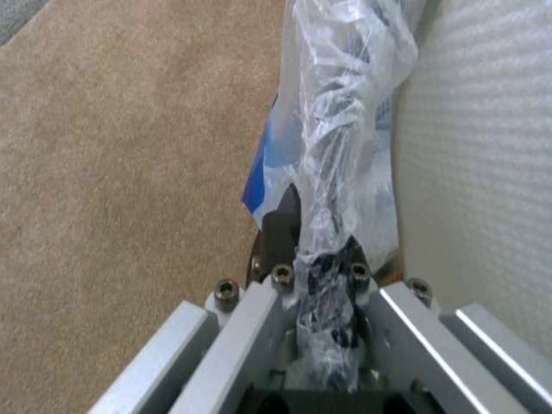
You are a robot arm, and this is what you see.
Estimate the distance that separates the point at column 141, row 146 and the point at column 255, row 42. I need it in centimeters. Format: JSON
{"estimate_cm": 27.8}

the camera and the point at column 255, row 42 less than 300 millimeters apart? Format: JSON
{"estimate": false}

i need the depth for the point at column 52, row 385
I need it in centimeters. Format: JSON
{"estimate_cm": 30.9}

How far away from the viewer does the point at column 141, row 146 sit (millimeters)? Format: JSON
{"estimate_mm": 434}

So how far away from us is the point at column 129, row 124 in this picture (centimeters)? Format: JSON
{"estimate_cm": 44.4}

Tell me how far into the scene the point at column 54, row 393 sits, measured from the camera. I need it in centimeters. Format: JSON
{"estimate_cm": 30.7}

